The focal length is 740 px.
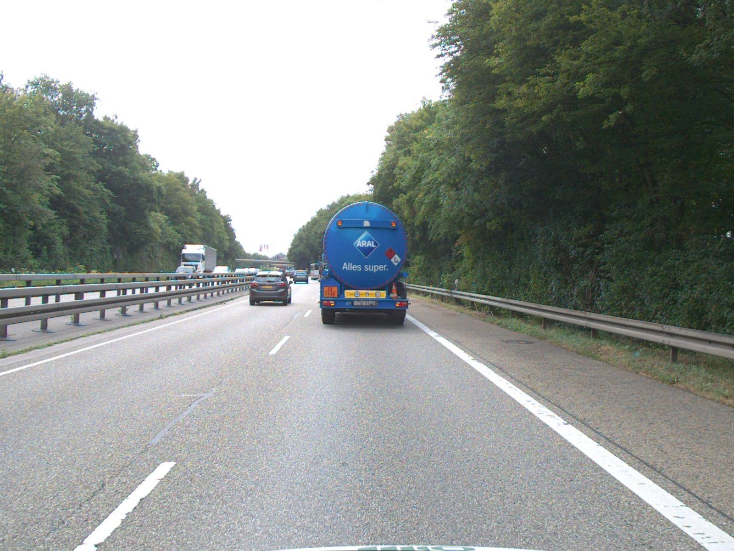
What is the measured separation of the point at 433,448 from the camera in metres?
6.62

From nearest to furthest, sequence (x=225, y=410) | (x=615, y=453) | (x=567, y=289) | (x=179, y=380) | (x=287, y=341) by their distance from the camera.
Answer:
(x=615, y=453), (x=225, y=410), (x=179, y=380), (x=287, y=341), (x=567, y=289)

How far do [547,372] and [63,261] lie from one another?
59.5 metres

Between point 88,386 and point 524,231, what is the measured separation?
2472 centimetres

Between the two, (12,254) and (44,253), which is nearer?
(12,254)

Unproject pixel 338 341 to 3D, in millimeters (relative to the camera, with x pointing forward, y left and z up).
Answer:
(16601, 627, -1405)

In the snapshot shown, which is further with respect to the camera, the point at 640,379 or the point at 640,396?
the point at 640,379

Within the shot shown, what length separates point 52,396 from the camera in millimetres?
9057

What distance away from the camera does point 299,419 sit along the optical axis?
787 centimetres

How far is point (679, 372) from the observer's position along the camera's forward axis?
36.4 feet

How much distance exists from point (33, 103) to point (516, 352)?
172ft

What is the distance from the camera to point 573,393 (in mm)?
9595

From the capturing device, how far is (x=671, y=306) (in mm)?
17143

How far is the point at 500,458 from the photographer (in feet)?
20.3

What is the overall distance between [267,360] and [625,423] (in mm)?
6807

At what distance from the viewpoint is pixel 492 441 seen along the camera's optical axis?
6930 mm

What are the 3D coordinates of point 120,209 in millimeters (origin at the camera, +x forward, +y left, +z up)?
(78809, 26094, 6688)

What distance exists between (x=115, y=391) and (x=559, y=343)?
10161mm

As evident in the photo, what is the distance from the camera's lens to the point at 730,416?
827cm

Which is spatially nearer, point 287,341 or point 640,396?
point 640,396

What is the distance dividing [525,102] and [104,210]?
67413 mm

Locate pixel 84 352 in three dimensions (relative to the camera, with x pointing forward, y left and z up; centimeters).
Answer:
(1379, 523, -135)

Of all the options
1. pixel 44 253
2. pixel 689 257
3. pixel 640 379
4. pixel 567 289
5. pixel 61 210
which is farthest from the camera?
pixel 61 210
